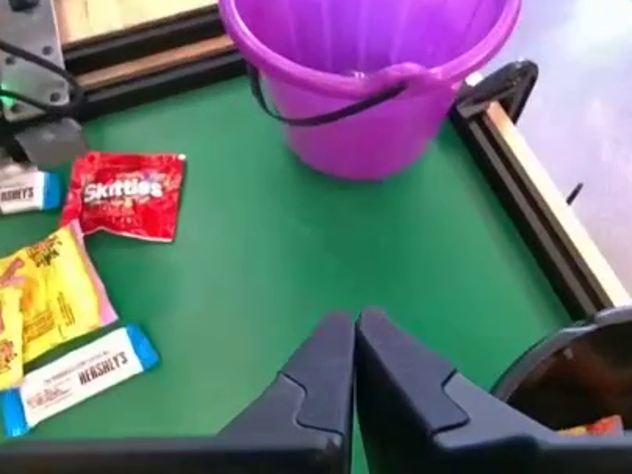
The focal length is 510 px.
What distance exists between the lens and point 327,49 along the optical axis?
1.278ft

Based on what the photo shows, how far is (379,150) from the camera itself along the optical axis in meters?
0.329

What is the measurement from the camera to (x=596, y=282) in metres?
0.328

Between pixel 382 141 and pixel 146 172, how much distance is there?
179mm

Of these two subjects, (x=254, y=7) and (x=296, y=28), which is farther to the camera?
(x=296, y=28)

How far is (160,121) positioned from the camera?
0.410 metres

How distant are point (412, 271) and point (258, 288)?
0.344ft

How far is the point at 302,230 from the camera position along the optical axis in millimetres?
363

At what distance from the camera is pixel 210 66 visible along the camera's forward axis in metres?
0.419

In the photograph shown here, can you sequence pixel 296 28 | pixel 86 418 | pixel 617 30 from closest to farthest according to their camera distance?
pixel 86 418 < pixel 296 28 < pixel 617 30

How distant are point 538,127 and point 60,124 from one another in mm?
1479

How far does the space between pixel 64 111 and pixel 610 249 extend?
52.03 inches

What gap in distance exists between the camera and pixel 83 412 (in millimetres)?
306

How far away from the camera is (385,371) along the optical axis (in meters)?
0.077

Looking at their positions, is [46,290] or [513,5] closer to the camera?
[513,5]

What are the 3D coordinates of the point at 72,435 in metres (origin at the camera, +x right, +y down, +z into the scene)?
(-0.147, 0.120, 0.300)

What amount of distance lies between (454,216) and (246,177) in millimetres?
156

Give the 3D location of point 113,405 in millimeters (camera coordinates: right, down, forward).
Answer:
(-125, 104, 308)

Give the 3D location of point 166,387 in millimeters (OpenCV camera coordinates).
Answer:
(-93, 94, 313)

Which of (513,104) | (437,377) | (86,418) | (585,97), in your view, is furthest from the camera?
(585,97)

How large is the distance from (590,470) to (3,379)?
35.2cm

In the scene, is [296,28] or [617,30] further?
[617,30]

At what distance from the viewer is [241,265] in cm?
35.1
